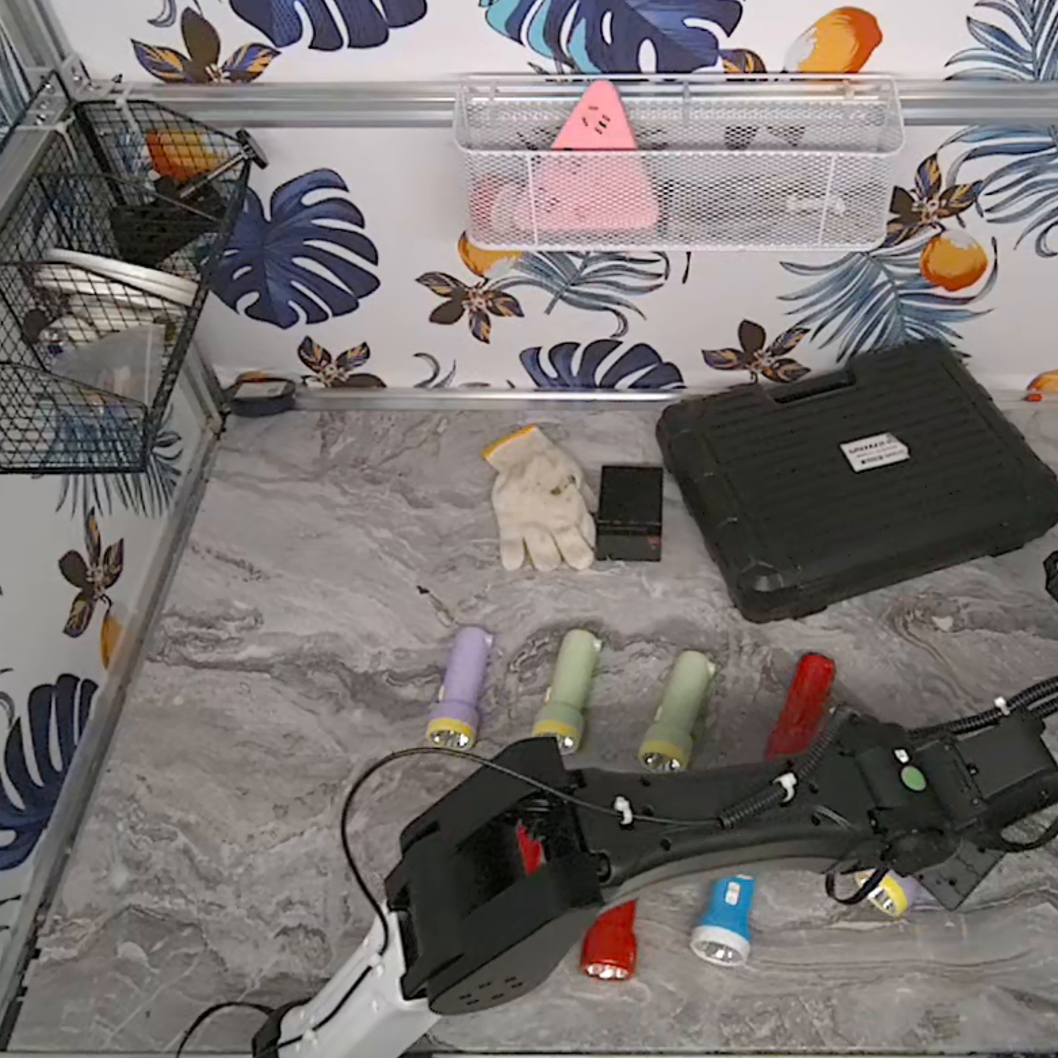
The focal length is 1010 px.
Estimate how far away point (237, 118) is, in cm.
95.4
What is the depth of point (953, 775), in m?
0.635
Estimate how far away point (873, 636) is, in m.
1.036
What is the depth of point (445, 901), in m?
0.510
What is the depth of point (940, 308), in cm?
118.2
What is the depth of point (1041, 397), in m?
1.283
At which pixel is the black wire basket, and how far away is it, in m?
(48, 324), 0.862 m
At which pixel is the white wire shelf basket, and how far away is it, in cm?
(598, 163), 93.9 cm
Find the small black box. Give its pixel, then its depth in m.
(630, 510), 1.083 m
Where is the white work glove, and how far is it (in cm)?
(545, 516), 112.2 cm
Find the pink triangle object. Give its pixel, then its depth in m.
(598, 163), 0.939 m
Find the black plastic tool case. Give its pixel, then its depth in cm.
(803, 491), 106.0 cm
